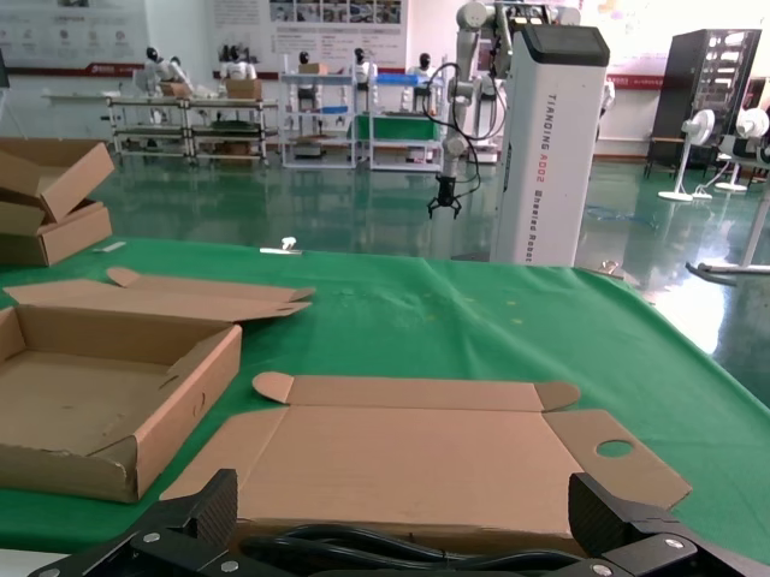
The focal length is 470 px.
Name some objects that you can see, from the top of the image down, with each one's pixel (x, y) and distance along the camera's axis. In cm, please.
- wall poster: [330, 31], 551.4 cm
- wall poster: [52, 37], 577.3 cm
- black server rack: [705, 69], 458.9 cm
- white robot cabinet: [552, 69], 139.8 cm
- open brown cardboard box: [247, 89], 521.3 cm
- green storage bin: [386, 128], 491.8 cm
- white fan: [698, 130], 410.3 cm
- metal shelf rack: [120, 130], 569.1 cm
- metal shelf rack: [258, 136], 531.4 cm
- metal shelf rack: [289, 140], 538.0 cm
- metal shelf rack: [433, 150], 525.8 cm
- open brown cardboard box: [46, 215], 71.1 cm
- open brown cardboard box: [102, 385], 44.5 cm
- open brown cardboard box: [475, 467], 32.6 cm

